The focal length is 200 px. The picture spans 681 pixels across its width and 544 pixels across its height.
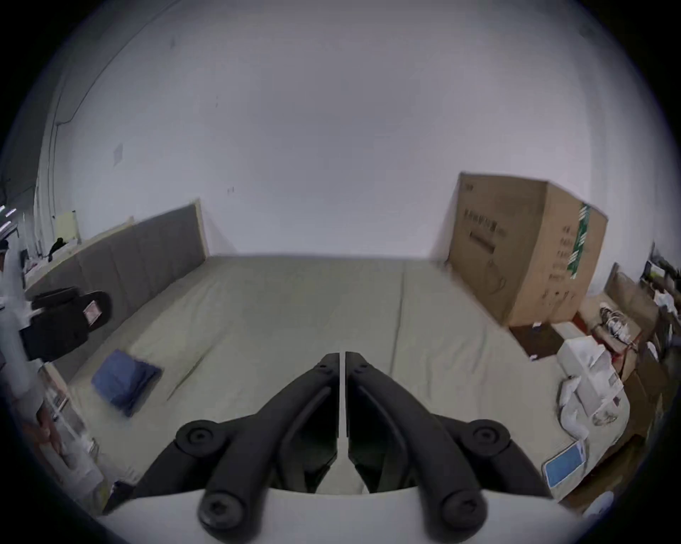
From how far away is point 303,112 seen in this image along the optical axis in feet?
2.569

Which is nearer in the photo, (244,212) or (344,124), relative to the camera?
(344,124)

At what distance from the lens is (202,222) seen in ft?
3.508

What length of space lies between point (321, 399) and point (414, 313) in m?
0.619

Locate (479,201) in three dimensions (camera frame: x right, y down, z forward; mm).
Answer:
(606, -307, 705)

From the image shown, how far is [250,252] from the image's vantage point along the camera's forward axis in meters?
1.139

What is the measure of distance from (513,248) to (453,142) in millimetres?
638

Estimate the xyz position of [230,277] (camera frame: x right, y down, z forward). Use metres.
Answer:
(-0.521, 0.025, 0.861)

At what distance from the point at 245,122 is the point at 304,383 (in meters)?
1.225

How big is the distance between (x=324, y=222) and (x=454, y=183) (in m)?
0.725

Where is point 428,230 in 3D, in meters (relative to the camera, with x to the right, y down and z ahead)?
(0.473, -0.226, 1.004)

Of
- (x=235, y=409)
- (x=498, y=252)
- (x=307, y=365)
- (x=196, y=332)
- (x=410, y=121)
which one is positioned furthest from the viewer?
(x=410, y=121)

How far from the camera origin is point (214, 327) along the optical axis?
542mm

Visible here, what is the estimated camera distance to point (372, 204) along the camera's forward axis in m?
0.972

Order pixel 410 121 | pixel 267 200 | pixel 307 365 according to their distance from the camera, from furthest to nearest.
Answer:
pixel 267 200
pixel 410 121
pixel 307 365

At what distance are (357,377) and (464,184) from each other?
42.58 inches

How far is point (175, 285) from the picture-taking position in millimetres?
779

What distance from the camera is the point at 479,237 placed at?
2.388 feet

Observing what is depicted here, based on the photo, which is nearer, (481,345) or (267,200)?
(481,345)

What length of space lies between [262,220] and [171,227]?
527 mm

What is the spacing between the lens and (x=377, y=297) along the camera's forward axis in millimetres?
721

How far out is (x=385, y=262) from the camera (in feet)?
3.323

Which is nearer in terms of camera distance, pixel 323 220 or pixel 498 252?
pixel 498 252
